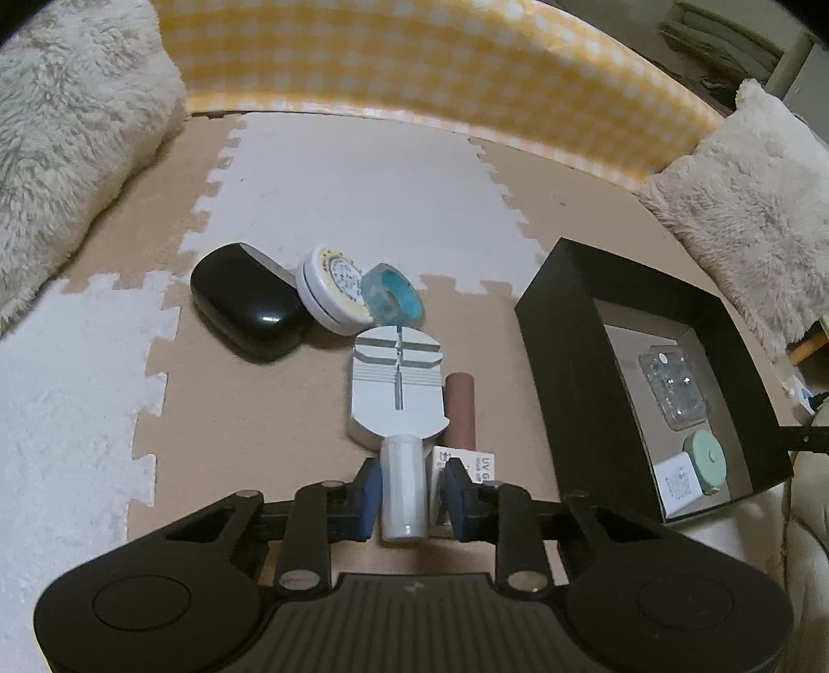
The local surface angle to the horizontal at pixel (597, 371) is 90 degrees.
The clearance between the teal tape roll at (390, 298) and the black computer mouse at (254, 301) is 1.2 inches.
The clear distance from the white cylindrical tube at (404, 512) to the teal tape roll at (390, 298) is 2.8 inches.
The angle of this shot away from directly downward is 40 degrees.
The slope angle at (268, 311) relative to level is 17 degrees.
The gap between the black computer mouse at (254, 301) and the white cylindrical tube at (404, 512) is 2.8 inches.
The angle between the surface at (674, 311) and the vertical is 3 degrees.
